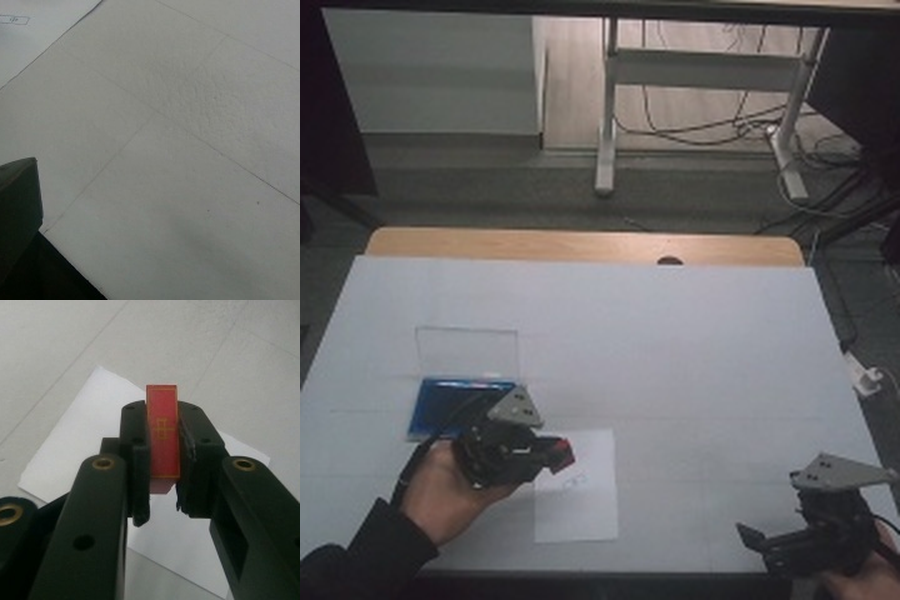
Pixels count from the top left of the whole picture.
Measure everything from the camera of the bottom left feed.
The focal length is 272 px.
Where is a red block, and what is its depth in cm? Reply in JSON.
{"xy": [163, 434], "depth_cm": 10.4}
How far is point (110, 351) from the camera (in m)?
0.22
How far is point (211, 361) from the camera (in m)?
0.22
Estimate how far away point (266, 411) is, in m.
0.21
